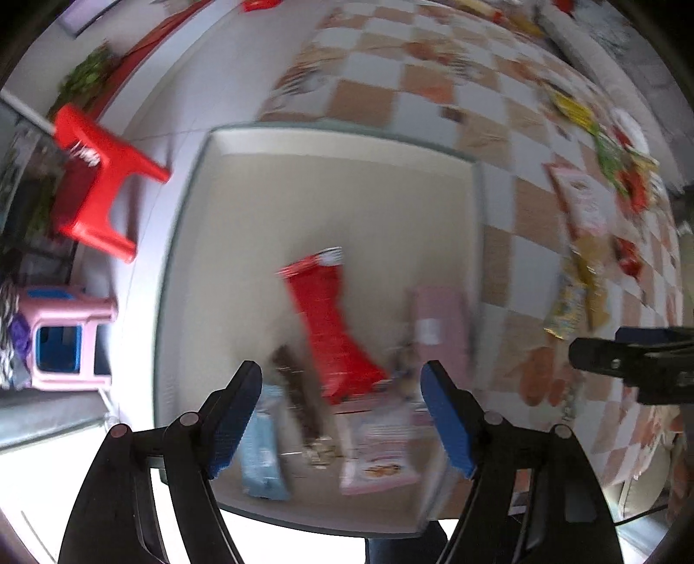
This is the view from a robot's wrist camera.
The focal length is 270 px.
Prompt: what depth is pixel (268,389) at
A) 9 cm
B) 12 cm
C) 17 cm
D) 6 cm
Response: C) 17 cm

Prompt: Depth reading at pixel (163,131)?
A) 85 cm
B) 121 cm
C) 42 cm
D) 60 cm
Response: A) 85 cm

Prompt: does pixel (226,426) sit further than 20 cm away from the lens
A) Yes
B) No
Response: B) No

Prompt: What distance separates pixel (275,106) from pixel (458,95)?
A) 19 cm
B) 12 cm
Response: A) 19 cm

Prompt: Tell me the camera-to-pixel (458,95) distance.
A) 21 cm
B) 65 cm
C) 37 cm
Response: A) 21 cm

